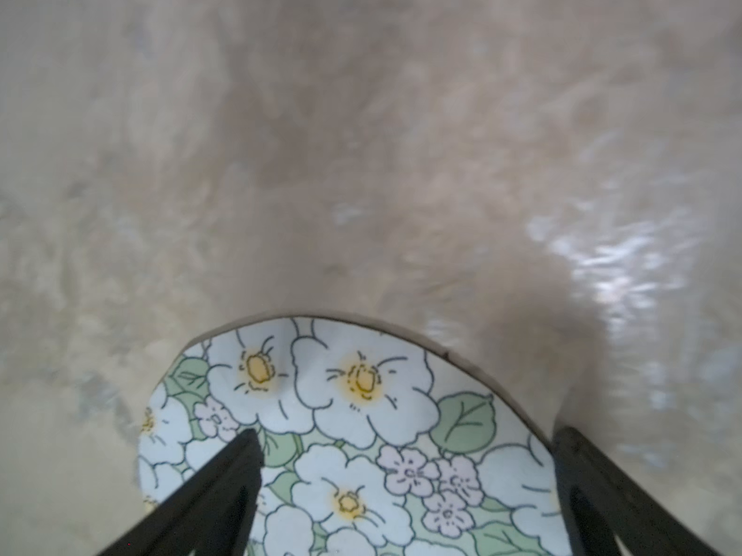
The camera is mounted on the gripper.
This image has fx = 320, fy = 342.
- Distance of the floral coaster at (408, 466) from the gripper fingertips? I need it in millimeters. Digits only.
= 15
